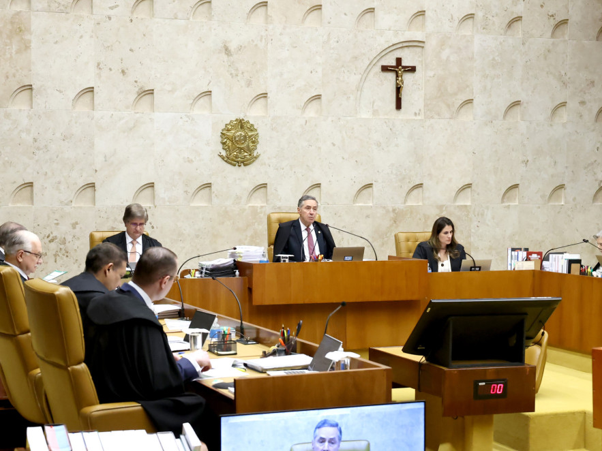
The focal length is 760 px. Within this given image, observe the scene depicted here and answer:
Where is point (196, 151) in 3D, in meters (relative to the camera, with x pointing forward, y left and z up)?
(8.31, 1.15, 0.81)

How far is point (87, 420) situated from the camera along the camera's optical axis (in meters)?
2.77

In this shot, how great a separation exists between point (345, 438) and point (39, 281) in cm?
141

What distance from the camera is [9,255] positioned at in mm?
4305

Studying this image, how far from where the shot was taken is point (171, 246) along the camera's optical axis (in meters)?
8.22

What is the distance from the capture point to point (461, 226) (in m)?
9.25

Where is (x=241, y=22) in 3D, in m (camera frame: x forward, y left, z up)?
(8.43, 0.67, 2.26)

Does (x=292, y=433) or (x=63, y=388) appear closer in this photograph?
(x=292, y=433)

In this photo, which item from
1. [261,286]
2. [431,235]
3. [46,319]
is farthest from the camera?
[431,235]

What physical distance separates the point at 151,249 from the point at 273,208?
17.5ft

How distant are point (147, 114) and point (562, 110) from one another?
5.25 metres

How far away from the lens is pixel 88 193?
800 cm

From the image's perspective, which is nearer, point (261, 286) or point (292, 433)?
point (292, 433)

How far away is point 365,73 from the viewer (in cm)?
887

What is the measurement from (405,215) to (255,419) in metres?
6.90

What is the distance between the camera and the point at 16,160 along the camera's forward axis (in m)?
7.75

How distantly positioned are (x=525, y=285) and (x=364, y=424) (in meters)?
4.85

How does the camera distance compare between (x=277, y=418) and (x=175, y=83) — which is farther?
(x=175, y=83)

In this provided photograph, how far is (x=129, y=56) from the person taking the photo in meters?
8.07

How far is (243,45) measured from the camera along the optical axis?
844 cm

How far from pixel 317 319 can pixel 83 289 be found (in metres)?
3.17

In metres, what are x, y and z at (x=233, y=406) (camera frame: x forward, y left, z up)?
(2.73, 0.24, -0.65)

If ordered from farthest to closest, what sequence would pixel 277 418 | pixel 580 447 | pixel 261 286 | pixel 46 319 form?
pixel 261 286 > pixel 580 447 > pixel 46 319 > pixel 277 418
